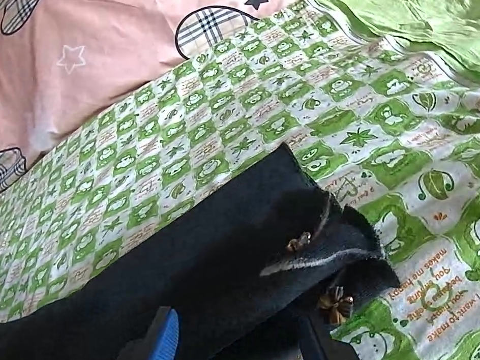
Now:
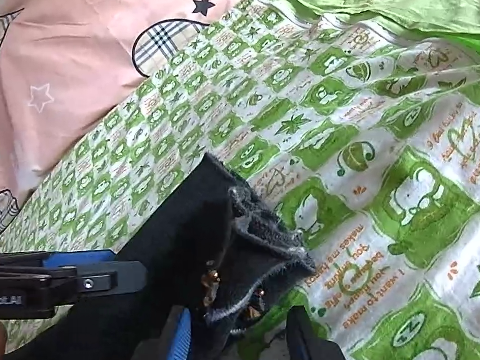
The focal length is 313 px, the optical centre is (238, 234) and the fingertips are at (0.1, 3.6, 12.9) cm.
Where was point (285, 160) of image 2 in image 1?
[356, 172]
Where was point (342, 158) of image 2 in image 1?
[423, 183]
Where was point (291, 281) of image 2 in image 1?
[378, 292]
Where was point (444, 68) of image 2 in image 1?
out of view
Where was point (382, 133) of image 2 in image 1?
[460, 168]
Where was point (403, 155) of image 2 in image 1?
out of view
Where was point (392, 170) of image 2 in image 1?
[472, 204]
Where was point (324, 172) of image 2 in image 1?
[404, 193]
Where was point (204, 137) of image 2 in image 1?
[253, 130]
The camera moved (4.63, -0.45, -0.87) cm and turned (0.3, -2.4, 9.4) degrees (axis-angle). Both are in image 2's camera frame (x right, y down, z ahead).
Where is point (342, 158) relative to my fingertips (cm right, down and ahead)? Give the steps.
Match in image 1: (423, 183)
Lens distortion: too large to triangulate
Estimated depth ≈ 14.9 cm
Right of the camera ≈ 5.3 cm
Down from the camera ≈ -3.8 cm
From the fingertips = (right, down, depth) - fingertips = (5.3, -3.8, 14.9) - (0.1, 3.6, 12.9) = (5.2, -7.4, 2.0) cm
Is that point where the fingertips would close? no
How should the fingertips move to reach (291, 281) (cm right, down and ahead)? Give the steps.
Match in image 1: (378, 292)
Lens distortion: too large to triangulate
Estimated depth ≈ 12.8 cm
Right of the camera = (x - centre x) · depth / focal length = (291 - 238) · 12.8 / 313 = 2.2 cm
Down from the camera = (y - centre y) · depth / focal length = (281 - 234) · 12.8 / 313 = 1.9 cm
From the fingertips = (right, down, depth) - fingertips = (2.2, 1.9, 12.8) - (0.1, 3.6, 12.9) = (2.1, -1.7, -0.1) cm
Is that point where the fingertips would close? maybe
